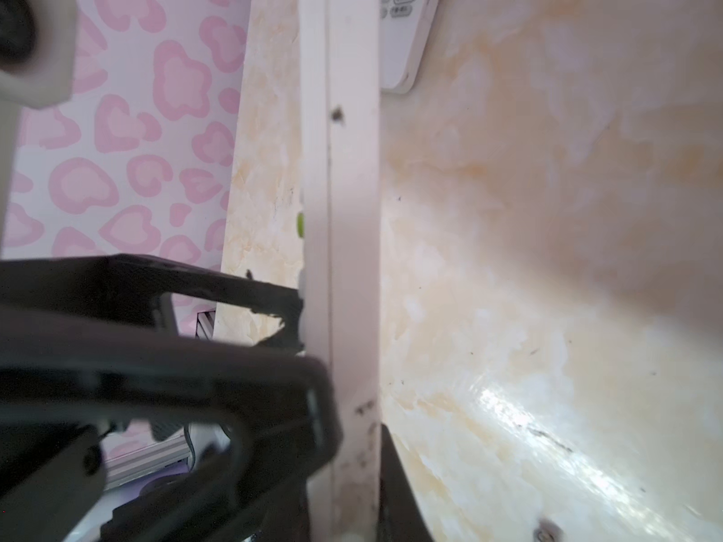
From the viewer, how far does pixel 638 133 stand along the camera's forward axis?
126 mm

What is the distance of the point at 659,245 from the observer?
0.123m

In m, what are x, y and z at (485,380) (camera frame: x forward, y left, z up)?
(0.172, -0.067, -0.056)

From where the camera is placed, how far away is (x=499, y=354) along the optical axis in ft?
0.545

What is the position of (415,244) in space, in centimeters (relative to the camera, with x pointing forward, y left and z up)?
(20.1, -3.4, 1.6)

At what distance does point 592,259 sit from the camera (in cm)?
13.8

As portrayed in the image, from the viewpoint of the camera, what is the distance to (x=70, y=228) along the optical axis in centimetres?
38.8

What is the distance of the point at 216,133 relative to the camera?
459 mm

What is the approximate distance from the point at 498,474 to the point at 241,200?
382 mm

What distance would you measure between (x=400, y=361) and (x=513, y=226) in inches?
4.26

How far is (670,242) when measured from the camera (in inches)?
4.78

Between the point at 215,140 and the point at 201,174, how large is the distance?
0.179 feet

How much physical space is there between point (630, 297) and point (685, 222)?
0.030 metres

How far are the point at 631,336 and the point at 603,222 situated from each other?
4.4 cm

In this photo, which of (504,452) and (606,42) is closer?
(606,42)

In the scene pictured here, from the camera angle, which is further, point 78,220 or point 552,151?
point 78,220

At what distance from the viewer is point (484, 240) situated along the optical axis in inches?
6.69

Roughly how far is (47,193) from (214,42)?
0.290 m

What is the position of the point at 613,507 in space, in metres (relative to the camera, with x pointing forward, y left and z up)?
(0.135, -0.105, -0.093)

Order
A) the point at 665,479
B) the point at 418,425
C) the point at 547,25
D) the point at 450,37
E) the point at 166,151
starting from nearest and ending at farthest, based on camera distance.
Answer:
the point at 665,479
the point at 547,25
the point at 450,37
the point at 418,425
the point at 166,151

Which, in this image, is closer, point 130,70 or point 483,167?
point 483,167

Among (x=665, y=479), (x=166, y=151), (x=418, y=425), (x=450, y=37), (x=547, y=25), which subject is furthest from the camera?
(x=166, y=151)

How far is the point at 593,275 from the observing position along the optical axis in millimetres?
137
